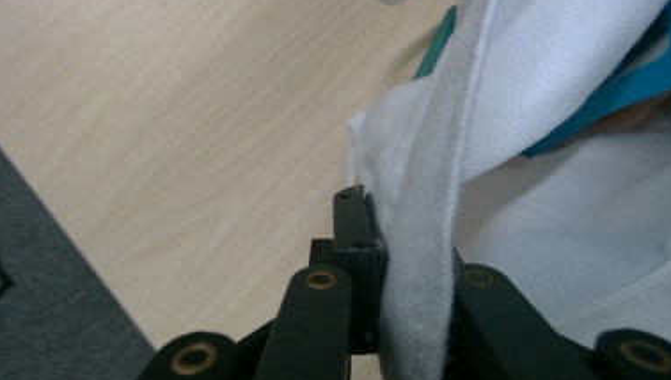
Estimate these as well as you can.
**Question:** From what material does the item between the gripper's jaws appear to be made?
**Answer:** Woven textile, possibly cotton

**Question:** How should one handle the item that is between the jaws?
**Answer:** Grip it securely and lift gently, without snagging.

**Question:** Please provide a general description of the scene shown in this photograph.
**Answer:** A black robotic gripper is positioned around a fold of pale fabric above a light-coloured surface with a grain pattern. Blue and green items are partly visible near the fabric, and a dark grey floor area appears at the left.

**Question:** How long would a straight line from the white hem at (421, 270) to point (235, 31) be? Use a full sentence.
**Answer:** The Euclidean distance from the white hem at (421, 270) to point (235, 31) measures 0.263 m.

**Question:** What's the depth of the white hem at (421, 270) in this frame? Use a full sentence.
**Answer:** The image puts the white hem at (421, 270) at a depth of 0.075 m.

